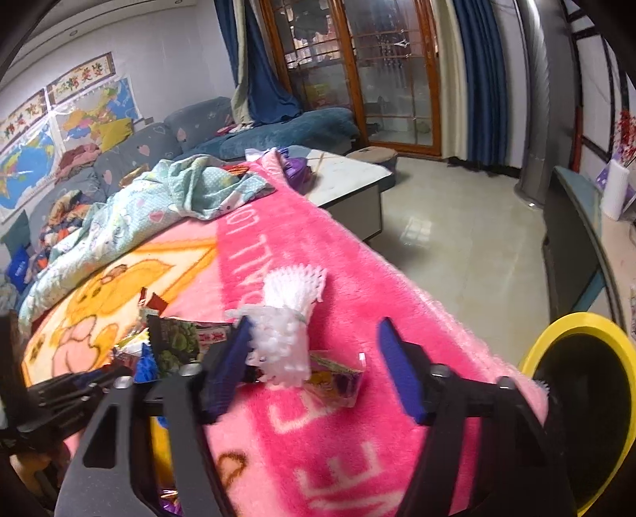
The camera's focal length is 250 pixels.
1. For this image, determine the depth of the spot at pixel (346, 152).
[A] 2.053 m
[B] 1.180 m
[A] 2.053 m
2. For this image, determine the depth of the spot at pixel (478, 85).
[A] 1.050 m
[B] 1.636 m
[A] 1.050 m
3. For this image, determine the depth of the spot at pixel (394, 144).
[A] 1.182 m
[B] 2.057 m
[B] 2.057 m
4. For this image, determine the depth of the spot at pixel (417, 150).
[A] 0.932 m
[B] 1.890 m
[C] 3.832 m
[B] 1.890 m
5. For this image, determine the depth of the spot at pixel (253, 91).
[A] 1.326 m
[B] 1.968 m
[B] 1.968 m
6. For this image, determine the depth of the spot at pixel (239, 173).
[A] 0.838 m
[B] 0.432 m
[B] 0.432 m
